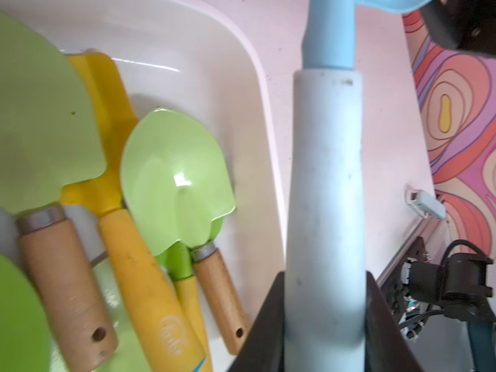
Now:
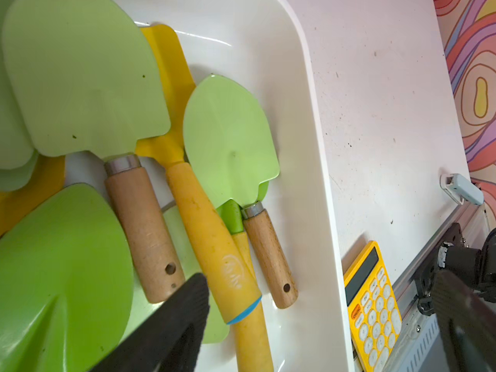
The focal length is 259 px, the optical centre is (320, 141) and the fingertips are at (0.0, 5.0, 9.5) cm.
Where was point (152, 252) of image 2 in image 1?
[76, 319]
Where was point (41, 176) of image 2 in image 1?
out of view
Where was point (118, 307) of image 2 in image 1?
out of view
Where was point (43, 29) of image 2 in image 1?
out of view
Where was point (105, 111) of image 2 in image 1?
[19, 158]
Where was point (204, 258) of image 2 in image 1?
[139, 321]
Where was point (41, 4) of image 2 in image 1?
out of view
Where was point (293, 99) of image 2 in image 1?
[249, 132]
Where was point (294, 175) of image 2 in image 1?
[251, 210]
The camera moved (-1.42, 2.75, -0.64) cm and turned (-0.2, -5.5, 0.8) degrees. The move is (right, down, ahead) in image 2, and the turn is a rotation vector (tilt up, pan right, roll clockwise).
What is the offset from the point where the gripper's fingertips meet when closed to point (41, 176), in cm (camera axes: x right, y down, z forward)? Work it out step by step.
In image 1: out of view, so can't triangulate
Estimated depth ~ 13.8 cm
Right of the camera = (x - centre x) * depth / focal length = (41 - 320) * 13.8 / 259 = -14.9 cm
Down from the camera = (y - centre y) * depth / focal length = (176 - 141) * 13.8 / 259 = 1.9 cm
From the fingertips = (right, down, depth) - fingertips = (-14.9, 1.9, 13.8) - (0.0, 5.0, 9.5) = (-14.9, -3.1, 4.3) cm
If I closed now, would that point be between the fingertips? no
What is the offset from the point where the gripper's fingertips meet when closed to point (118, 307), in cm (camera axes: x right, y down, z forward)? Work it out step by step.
In image 1: out of view, so can't triangulate
Estimated depth ~ 15.2 cm
Right of the camera ~ -11.9 cm
Down from the camera ~ 9.2 cm
From the fingertips = (right, down, depth) - fingertips = (-11.9, 9.2, 15.2) - (0.0, 5.0, 9.5) = (-11.9, 4.2, 5.7) cm
If I closed now, would that point be between the fingertips? no
